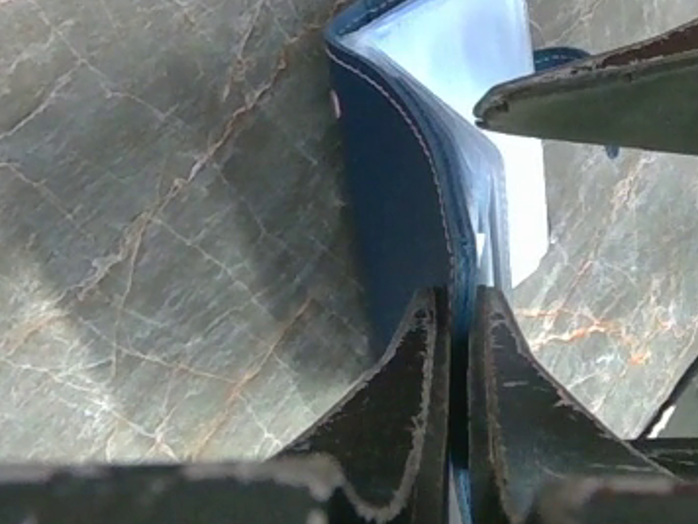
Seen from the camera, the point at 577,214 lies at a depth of 286 millimeters.
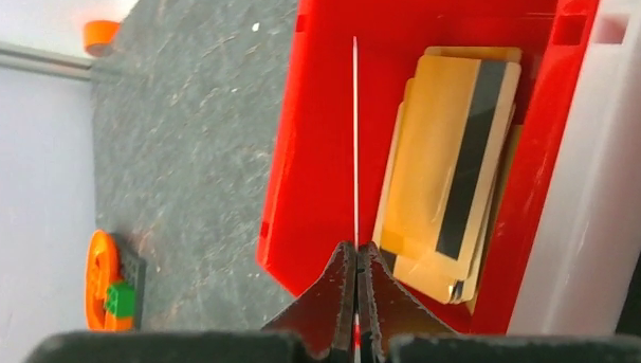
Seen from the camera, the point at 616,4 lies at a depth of 98 millimeters.
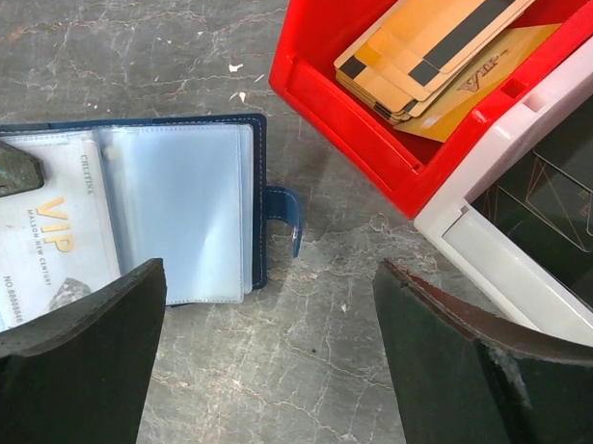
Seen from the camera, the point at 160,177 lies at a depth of 195 millimeters.
